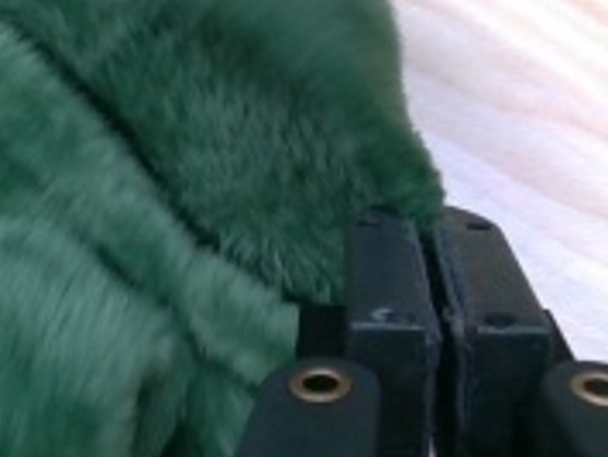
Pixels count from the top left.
Q: I'd like the distance from the camera to pixel (214, 359). (Unit: m)
A: 0.140
Q: Estimate the real-world distance between pixel (87, 166) and the fabric seen at (46, 176). (Unit: m)
A: 0.010
Q: How far is pixel (242, 142) from pixel (70, 228) in m?
A: 0.045
Q: Could you estimate how far the fabric seen at (46, 176) is from the camera in m?
A: 0.163
